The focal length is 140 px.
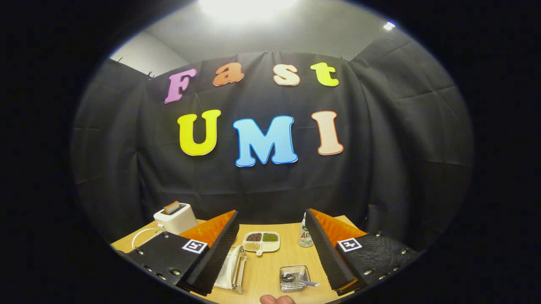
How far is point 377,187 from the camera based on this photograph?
0.66 m

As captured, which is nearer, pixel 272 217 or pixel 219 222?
pixel 219 222

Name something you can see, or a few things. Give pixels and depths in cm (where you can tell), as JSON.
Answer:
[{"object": "white plate", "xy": [225, 270]}, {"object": "wooden table", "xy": [270, 266]}, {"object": "bottle", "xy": [305, 234]}, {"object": "white divided dish", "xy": [261, 242], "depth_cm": 47.0}, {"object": "white toaster", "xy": [175, 217], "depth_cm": 41.5}, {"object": "small metal wire basket", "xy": [293, 278]}]

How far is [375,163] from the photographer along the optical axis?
2.255 feet

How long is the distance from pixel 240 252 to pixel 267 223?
1.353 feet

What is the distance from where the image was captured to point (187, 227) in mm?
469

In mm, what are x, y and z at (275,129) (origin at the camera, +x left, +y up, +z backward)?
(-7, 177, -744)

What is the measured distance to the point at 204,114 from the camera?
72.2 centimetres

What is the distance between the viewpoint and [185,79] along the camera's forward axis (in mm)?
687

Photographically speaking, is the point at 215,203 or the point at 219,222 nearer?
the point at 219,222

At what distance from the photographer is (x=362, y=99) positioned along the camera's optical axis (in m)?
0.71

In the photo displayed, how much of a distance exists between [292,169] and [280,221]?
36.7cm

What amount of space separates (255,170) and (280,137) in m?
0.24

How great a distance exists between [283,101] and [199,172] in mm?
687

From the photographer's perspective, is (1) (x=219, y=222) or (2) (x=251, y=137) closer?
(1) (x=219, y=222)

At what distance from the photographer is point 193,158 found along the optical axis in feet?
2.36

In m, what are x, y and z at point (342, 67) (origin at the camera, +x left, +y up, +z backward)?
(-0.523, 0.789, -0.739)

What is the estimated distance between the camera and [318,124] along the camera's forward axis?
0.75 meters
